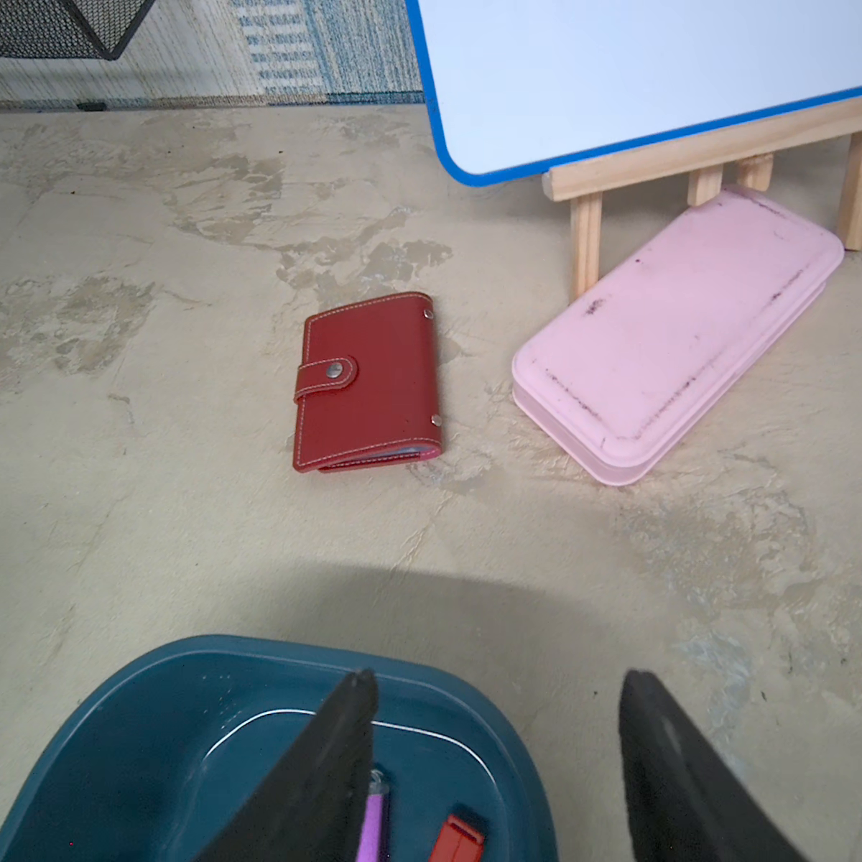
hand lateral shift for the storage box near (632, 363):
Right: 6.8cm.
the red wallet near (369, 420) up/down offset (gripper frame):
Down: 2.7cm.
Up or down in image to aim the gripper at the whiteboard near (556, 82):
Up.
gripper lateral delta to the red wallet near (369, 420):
Left: 7.2cm.
